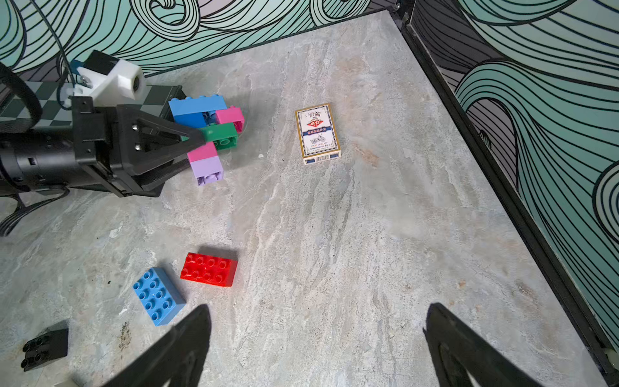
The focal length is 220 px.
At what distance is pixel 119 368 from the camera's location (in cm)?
26.4

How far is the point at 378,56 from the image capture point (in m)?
0.424

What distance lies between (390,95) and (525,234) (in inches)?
10.78

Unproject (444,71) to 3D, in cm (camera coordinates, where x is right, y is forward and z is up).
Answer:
(24.1, 40.7, 20.8)

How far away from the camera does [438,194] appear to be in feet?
0.992

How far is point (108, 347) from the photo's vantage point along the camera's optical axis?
0.274m

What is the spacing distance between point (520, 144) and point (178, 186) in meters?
0.517

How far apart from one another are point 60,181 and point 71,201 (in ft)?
0.707

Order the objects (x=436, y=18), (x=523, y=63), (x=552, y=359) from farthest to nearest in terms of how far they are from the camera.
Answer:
(x=436, y=18) → (x=523, y=63) → (x=552, y=359)

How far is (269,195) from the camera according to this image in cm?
32.6

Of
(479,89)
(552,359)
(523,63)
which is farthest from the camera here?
(479,89)

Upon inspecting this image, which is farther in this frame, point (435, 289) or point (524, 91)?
point (524, 91)

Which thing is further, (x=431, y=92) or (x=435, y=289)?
(x=431, y=92)

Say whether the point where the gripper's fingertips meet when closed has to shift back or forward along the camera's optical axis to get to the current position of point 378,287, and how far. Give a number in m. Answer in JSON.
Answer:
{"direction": "forward", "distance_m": 0.172}

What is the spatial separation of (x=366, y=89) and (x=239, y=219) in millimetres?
304

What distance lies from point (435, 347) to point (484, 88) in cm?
39.0

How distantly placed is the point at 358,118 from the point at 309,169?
120 mm

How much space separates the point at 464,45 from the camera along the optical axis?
0.353 metres

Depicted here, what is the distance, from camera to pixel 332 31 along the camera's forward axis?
46.2cm

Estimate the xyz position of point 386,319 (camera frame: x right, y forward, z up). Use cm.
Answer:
(8.2, 25.4, -14.1)

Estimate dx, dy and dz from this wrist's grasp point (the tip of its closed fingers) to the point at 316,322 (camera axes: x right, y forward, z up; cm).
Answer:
(0.0, 16.5, -9.6)

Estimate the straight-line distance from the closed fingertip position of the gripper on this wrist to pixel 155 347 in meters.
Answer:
0.058

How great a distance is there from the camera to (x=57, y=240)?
0.331 meters

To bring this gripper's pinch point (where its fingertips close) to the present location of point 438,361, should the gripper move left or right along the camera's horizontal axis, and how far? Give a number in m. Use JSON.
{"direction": "right", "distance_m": 0.050}

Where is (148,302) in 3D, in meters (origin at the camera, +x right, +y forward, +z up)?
(-0.207, 0.268, -0.128)

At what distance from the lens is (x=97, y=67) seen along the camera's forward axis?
242 mm
